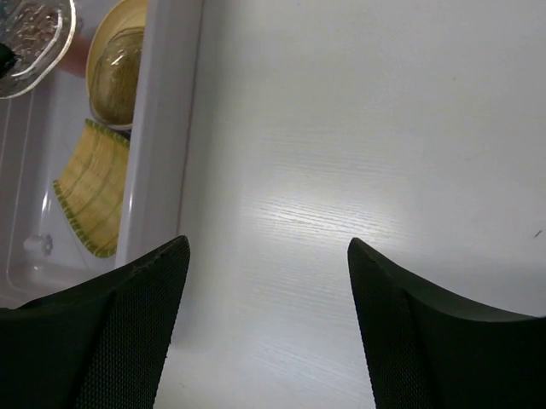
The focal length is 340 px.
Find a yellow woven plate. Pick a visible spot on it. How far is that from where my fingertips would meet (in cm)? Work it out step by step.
Where the fingertips would meet: pixel (267, 245), depth ≈ 14.9 cm
Yellow woven plate: pixel (90, 187), depth ≈ 52.6 cm
Ahead = object depth - fingertip depth = 52.6 - 14.9 = 37.7 cm
Right of the fingertips ≈ -29.6 cm
Down from the fingertips ≈ -4.3 cm
Straight-line distance = √(ahead² + right² + down²) = √(37.7² + (-29.6)² + (-4.3)²) = 48.1 cm
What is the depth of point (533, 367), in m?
0.045
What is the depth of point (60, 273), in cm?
55.9
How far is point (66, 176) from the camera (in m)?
0.544
